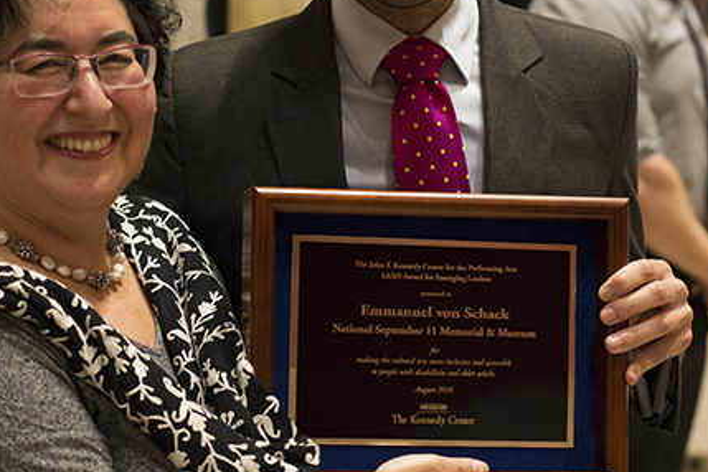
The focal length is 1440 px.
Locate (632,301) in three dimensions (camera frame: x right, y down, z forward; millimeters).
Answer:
(329, 77, 1719)

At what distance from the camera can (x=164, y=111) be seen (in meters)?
1.98

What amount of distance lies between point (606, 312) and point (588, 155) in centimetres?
36

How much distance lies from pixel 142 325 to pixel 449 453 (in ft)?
1.30

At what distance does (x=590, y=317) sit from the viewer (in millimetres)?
1745

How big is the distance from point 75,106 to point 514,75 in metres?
0.73

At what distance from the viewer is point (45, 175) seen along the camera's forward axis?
1.51m

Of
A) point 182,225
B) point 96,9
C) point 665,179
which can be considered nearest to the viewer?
point 96,9

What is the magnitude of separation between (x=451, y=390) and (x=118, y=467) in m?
0.44

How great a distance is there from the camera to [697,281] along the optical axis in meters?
3.81

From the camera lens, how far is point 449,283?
173 cm

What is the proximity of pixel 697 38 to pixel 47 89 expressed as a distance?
278 cm

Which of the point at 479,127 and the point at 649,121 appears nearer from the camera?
the point at 479,127

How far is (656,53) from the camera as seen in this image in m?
3.86

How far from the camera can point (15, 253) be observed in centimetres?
155

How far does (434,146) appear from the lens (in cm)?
193

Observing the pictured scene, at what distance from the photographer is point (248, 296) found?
1663 mm

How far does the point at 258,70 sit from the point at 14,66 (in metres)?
0.56

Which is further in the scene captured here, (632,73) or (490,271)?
(632,73)

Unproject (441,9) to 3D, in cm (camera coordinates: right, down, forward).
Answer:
(12, -32, 200)

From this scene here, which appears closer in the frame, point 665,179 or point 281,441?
point 281,441

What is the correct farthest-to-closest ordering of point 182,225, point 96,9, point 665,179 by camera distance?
point 665,179 → point 182,225 → point 96,9

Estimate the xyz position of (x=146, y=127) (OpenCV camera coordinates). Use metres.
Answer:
(-0.23, -0.12, 1.58)
